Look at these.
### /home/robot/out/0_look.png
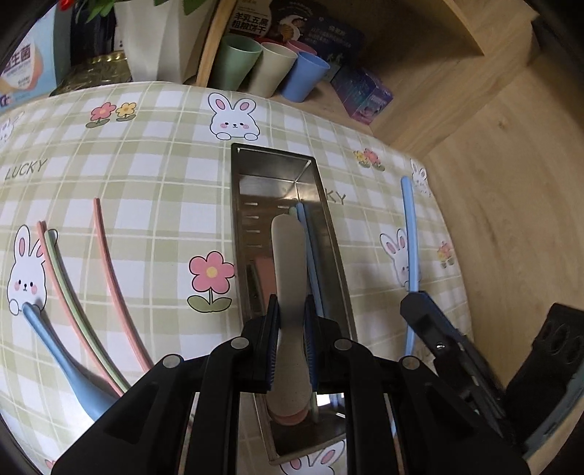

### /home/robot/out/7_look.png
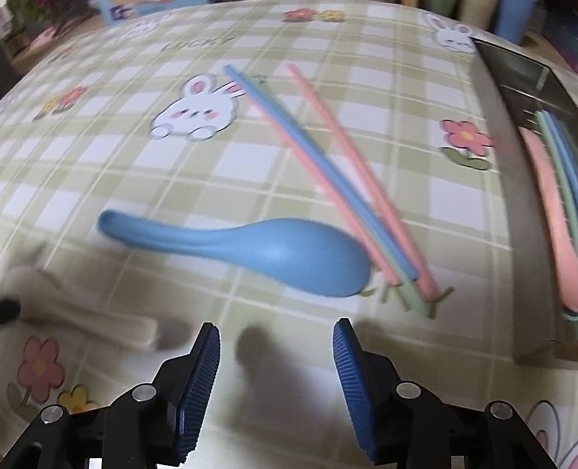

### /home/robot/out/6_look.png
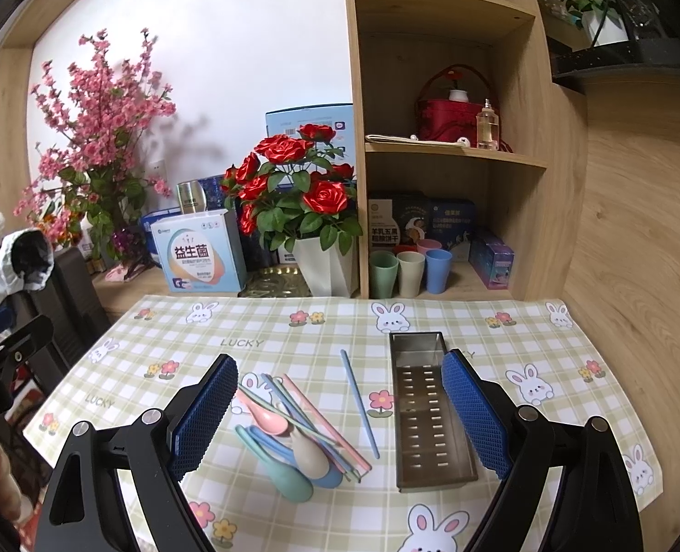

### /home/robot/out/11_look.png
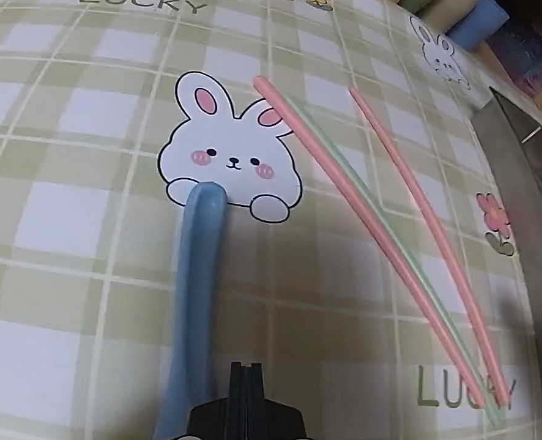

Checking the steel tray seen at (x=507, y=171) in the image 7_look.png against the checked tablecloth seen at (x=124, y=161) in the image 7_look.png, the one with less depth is the steel tray.
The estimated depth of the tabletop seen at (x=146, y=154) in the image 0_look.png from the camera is 19.9 centimetres.
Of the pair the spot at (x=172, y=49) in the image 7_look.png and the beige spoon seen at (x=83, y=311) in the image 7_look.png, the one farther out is the spot at (x=172, y=49) in the image 7_look.png.
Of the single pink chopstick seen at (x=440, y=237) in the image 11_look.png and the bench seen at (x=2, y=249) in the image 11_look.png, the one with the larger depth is the single pink chopstick.
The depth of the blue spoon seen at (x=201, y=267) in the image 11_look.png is 14.6 centimetres.
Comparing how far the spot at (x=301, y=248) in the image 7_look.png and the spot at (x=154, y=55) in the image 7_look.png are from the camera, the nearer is the spot at (x=301, y=248) in the image 7_look.png.
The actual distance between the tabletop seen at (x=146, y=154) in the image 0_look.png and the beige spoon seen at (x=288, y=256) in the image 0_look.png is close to 20.9 centimetres.
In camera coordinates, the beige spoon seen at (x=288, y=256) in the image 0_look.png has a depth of 11.3 centimetres.
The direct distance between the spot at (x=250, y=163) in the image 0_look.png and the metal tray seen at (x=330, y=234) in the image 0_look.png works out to 11.2 centimetres.
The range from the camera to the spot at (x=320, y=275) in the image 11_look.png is 16.7 centimetres.
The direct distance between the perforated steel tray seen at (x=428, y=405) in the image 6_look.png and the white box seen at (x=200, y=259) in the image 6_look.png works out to 69.4 centimetres.
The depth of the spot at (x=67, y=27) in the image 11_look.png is 19.3 centimetres.
